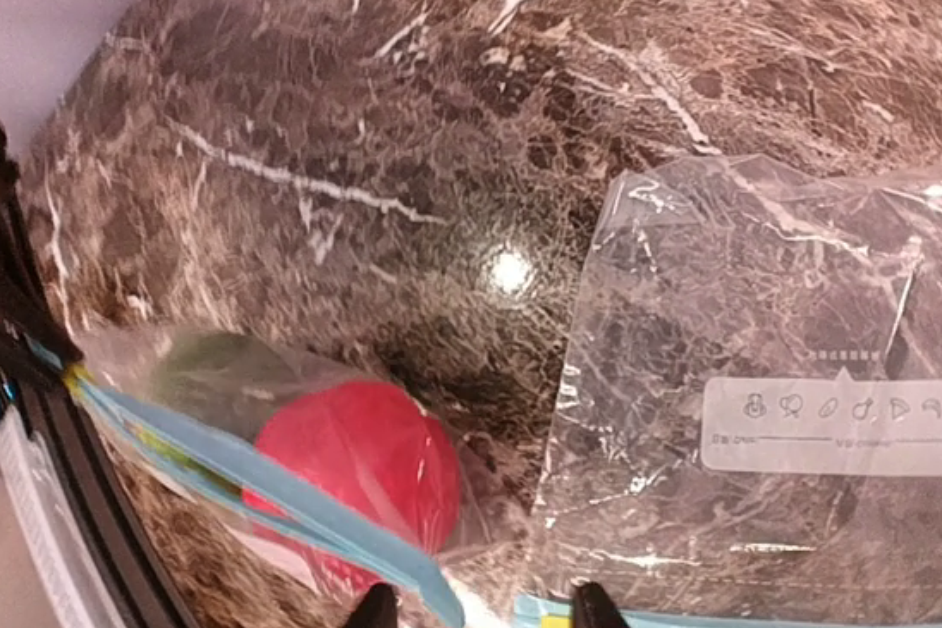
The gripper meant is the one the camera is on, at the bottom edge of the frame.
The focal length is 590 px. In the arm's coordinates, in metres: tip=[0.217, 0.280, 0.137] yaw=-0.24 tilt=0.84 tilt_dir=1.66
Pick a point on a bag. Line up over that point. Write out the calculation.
Bag: pixel (800, 456)
Going straight down, the gripper lands at: (601, 555)
Error right in the picture ≈ 0.076 m
Error up in the picture ≈ 0.030 m
Picture right, in the arm's axes = (cos(yaw), sin(yaw)) = (cos(-0.24), sin(-0.24)) = (0.971, -0.238)
Picture up, in the arm's axes = (-sin(yaw), cos(yaw)) = (0.238, 0.971)
Move = error right · picture right + error up · picture up = 0.076 · (0.971, -0.238) + 0.030 · (0.238, 0.971) = (0.081, 0.011) m
New position = tip + move = (0.217, 0.280) + (0.081, 0.011) = (0.298, 0.291) m
Distance to move = √(0.081² + 0.011²) = 0.082 m
Lined up already (within 0.02 m)? 0.082 ≥ 0.02, so no
